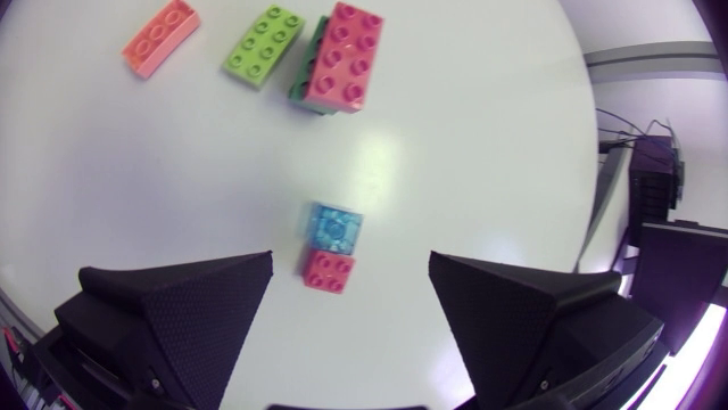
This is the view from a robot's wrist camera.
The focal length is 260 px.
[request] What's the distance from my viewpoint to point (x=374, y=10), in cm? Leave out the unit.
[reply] 19.2
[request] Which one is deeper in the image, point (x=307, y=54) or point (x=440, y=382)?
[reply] point (x=440, y=382)
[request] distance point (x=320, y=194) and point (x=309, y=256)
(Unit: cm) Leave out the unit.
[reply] 4.9
